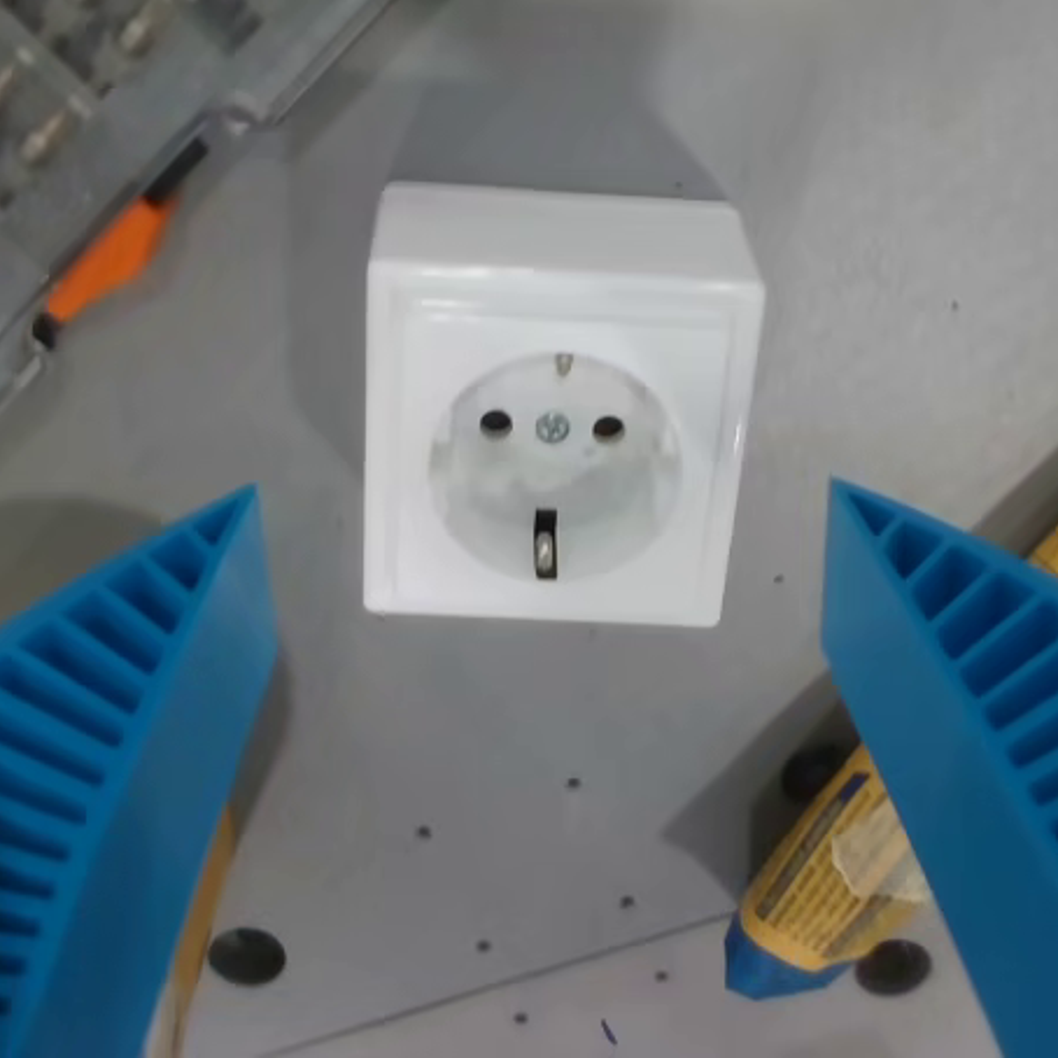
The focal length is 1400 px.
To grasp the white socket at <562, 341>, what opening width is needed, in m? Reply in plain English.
Width-wise, the white socket at <562, 341> comes in at 0.06m.
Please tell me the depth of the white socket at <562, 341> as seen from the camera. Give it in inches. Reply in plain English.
The distance between the lens and the white socket at <562, 341> is 8in.
